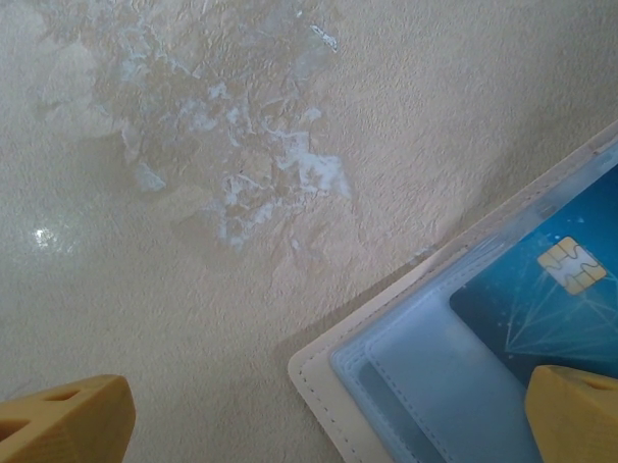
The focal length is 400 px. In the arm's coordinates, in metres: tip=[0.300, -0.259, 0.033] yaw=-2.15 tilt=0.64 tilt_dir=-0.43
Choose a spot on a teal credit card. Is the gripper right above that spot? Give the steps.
Teal credit card: at (565, 300)
Spot straight below the gripper: (331, 377)
Error right in the picture: about 0.056 m
Error up in the picture: about 0.020 m
Picture right, in the arm's axes = (cos(yaw), sin(yaw)) = (cos(-2.15), sin(-2.15)) = (-0.547, -0.837)
Picture up, in the arm's axes = (-sin(yaw), cos(yaw)) = (0.837, -0.547)
Move = error right * picture right + error up * picture up = 0.056 * (-0.547, -0.837) + 0.020 * (0.837, -0.547) = (-0.014, -0.058) m
Target = tip + move = (0.300, -0.259) + (-0.014, -0.058) = (0.286, -0.317) m
Length of the move = sqrt((-0.014)^2 + (-0.058)^2) = 0.060 m
Lined up (within 0.02 m)? 0.060 >= 0.02, so no
